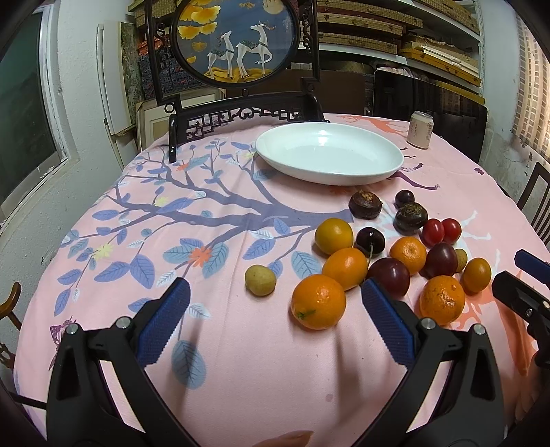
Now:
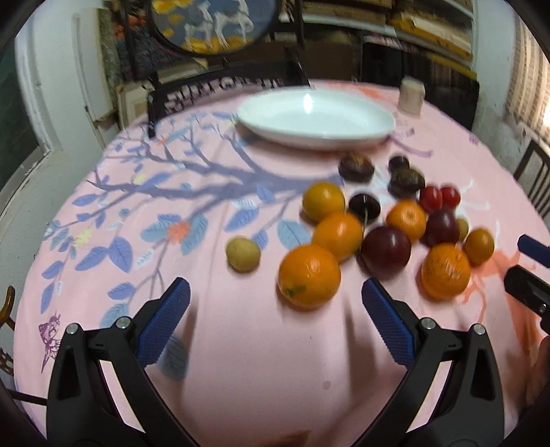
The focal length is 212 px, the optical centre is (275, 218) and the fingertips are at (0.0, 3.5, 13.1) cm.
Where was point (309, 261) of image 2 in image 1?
[319, 289]
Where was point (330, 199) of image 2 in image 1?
[339, 235]
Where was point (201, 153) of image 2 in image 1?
[221, 182]
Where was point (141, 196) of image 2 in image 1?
[163, 218]
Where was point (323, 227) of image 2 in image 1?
[333, 260]
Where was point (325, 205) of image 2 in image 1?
[335, 240]
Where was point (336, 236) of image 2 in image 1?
[343, 268]
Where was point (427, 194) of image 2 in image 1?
[430, 227]
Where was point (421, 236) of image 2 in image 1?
[421, 268]
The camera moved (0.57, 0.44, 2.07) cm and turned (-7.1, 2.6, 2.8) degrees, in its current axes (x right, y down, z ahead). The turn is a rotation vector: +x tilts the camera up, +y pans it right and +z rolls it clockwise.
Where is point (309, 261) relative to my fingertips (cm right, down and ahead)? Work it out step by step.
Match in image 1: (319, 289)
Lens distortion: small
Without the rotation = (319, 289) rotated by (7.1, -2.6, -2.8) degrees = (310, 258)
Disparity in y = 258 − 261 = -3 px, too small to triangulate
Estimated depth ≈ 11.9 cm
Right of the camera = (x − centre x) × depth ÷ focal length = (309 − 275) × 11.9 ÷ 212 = 1.9 cm
Down from the camera = (y − centre y) × depth ÷ focal length = (261 − 218) × 11.9 ÷ 212 = 2.4 cm
From the fingertips = (right, down, depth) − fingertips = (1.9, 2.4, 11.9) − (0.0, 3.5, 13.1) = (1.9, -1.1, -1.2) cm
If I closed now, would that point be between the fingertips? maybe
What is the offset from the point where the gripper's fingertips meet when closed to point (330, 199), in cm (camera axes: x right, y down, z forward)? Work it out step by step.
Match in image 1: (339, 235)
Lens distortion: small
Without the rotation = (339, 235) rotated by (7.1, -2.6, -2.8) degrees = (329, 206)
Disparity in y = 206 − 199 = 7 px, too small to triangulate
Estimated depth ≈ 16.4 cm
Right of the camera ≈ 4.4 cm
Down from the camera ≈ -1.4 cm
From the fingertips = (right, down, depth) − fingertips = (4.4, -1.4, 16.4) − (0.0, 3.5, 13.1) = (4.4, -4.9, 3.3) cm
If I closed now, would that point be between the fingertips? no
